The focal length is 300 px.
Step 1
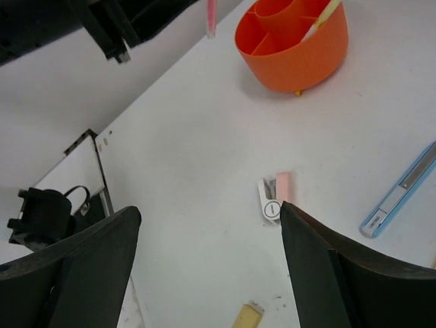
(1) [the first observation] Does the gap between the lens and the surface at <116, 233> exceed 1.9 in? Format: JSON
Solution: {"estimate": true}
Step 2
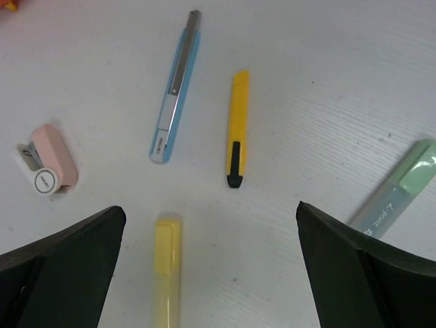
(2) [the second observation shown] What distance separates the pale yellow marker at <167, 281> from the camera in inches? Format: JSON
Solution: {"estimate_in": 10.3}
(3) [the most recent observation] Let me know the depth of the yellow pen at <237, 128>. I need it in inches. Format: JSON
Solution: {"estimate_in": 10.3}
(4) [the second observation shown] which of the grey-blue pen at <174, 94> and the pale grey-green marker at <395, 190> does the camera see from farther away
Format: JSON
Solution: {"estimate": "grey-blue pen"}
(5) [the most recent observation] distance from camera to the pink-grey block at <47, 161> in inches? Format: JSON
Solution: {"estimate_in": 10.9}
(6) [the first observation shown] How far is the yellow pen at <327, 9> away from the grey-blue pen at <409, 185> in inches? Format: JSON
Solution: {"estimate_in": 8.7}
